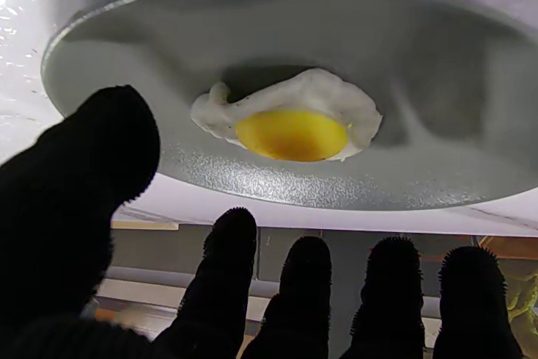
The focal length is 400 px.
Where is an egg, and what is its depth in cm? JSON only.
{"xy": [306, 120], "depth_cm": 14.7}
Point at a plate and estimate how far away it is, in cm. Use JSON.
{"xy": [486, 97], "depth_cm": 10.9}
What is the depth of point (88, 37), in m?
0.103
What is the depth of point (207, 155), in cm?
18.7
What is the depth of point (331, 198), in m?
0.214
